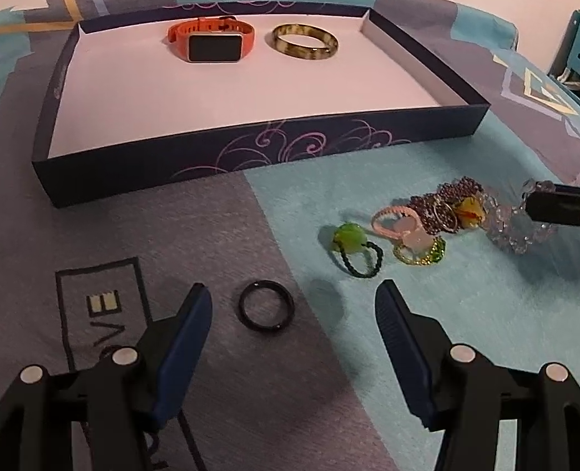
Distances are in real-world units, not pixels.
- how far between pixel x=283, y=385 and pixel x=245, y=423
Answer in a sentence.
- A straight line from pixel x=283, y=385 to pixel x=245, y=423 would be 2 cm long.
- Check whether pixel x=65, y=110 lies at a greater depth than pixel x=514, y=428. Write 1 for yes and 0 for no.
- 1
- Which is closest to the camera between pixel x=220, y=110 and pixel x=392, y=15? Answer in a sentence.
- In the comparison between pixel x=220, y=110 and pixel x=392, y=15, the closer to the camera is pixel x=220, y=110.
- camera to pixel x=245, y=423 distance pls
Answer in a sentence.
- The distance between the lens and pixel x=245, y=423 is 11 cm.
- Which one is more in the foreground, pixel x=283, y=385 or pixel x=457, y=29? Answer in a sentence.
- Looking at pixel x=283, y=385 and pixel x=457, y=29, what sits nearer the lens is pixel x=283, y=385.
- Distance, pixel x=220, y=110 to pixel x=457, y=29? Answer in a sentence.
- The distance of pixel x=220, y=110 from pixel x=457, y=29 is about 47 cm.
